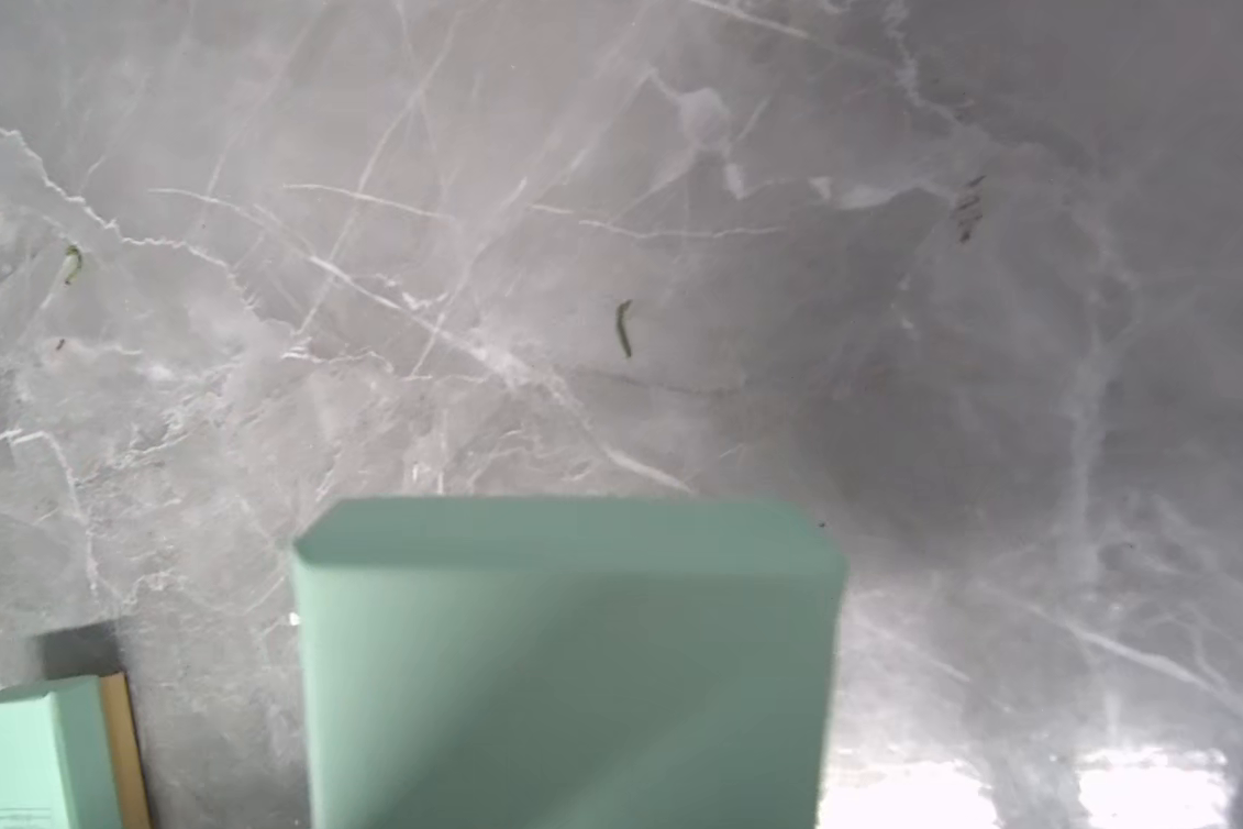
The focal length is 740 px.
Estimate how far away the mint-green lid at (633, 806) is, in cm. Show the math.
Actual size ≈ 4.9 cm
Edge pixels: (311, 806), (817, 806)
Size in pixels = 817 − 311 = 506 px
Depth = focal length × actual size ÷ size in pixels = 740 × 4.9 ÷ 506 = 7.2 cm
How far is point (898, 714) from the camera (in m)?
0.160
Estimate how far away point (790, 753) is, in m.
0.070
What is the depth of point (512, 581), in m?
0.069
